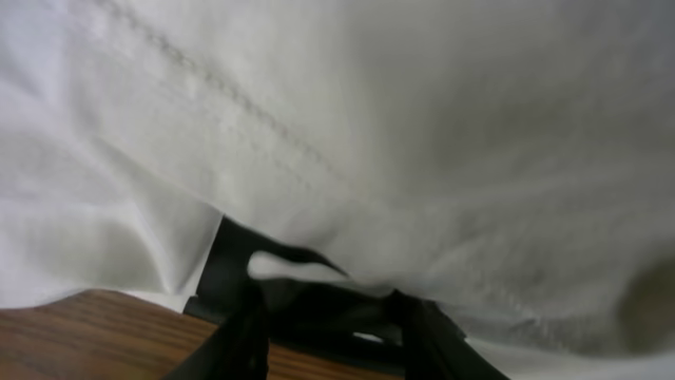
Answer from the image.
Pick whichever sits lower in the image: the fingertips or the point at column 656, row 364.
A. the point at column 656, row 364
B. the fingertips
A.

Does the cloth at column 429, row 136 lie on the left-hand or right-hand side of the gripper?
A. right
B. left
A.

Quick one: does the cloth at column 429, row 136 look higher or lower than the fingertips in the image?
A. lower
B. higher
B.

